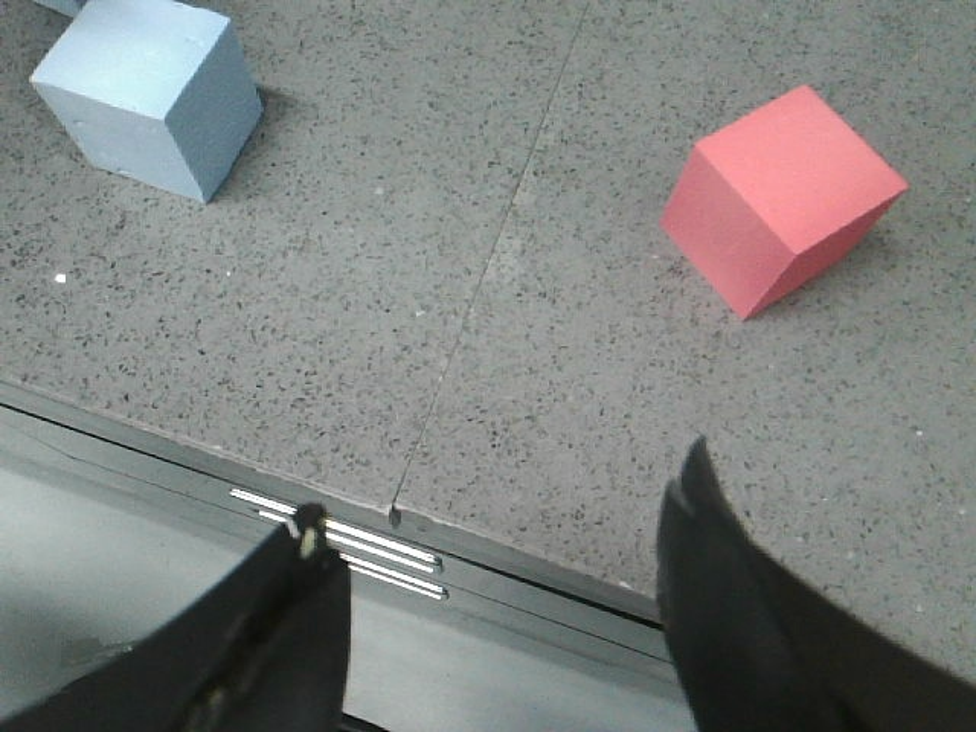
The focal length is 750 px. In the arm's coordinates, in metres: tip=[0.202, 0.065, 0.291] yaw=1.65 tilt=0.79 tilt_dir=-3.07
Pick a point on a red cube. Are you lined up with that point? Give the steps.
Red cube: at (778, 194)
Where the gripper would land if lowered vertically: (494, 685)
Error right in the picture ≈ 0.113 m
Error up in the picture ≈ 0.158 m
Picture right, in the arm's axes = (cos(yaw), sin(yaw)) = (cos(1.65), sin(1.65)) = (-0.079, 0.997)
Picture up, in the arm's axes = (-sin(yaw), cos(yaw)) = (-0.997, -0.079)
Move = error right × picture right + error up × picture up = 0.113 × (-0.079, 0.997) + 0.158 × (-0.997, -0.079) = (-0.166, 0.100) m
New position = tip + move = (0.202, 0.065) + (-0.166, 0.100) = (0.036, 0.165) m
Length of the move = √((-0.166)² + 0.100²) = 0.194 m
Lined up (within 0.02 m)? 0.194 ≥ 0.02, so no
